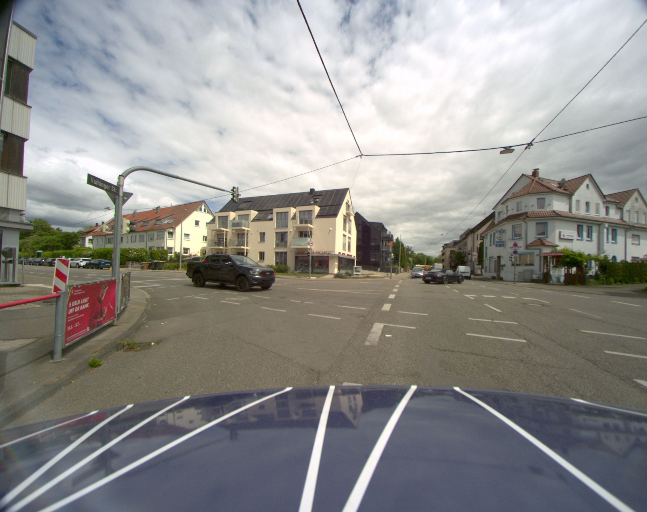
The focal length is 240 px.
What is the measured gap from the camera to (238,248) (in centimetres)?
3561

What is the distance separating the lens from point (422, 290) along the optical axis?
46.5 feet

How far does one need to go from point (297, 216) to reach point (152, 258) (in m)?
23.7

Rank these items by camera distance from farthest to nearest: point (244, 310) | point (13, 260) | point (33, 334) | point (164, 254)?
point (164, 254)
point (13, 260)
point (244, 310)
point (33, 334)

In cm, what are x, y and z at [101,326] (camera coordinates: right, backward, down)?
(-433, -484, 138)

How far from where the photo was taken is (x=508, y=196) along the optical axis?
3233cm

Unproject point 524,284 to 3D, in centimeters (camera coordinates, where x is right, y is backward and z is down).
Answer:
(1972, -2286, 282)

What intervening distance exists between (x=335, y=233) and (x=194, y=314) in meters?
24.7

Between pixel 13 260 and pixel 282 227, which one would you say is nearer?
pixel 13 260

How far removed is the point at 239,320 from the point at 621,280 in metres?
35.9

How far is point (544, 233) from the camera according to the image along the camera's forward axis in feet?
86.6

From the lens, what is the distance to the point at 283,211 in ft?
112

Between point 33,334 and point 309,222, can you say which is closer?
point 33,334

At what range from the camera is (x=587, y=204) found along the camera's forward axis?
2766 cm

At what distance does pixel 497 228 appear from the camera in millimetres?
32998

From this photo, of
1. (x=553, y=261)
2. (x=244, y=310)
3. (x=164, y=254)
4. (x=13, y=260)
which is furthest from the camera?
(x=164, y=254)

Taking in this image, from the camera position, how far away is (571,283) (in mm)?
22626

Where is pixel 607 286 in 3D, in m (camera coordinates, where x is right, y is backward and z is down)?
(24.99, -20.26, 2.71)

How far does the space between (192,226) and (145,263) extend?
581 inches

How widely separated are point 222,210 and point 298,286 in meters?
31.0

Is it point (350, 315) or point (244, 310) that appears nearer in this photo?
point (350, 315)

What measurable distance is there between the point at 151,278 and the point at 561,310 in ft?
81.7

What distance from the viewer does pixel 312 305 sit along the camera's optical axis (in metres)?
9.22
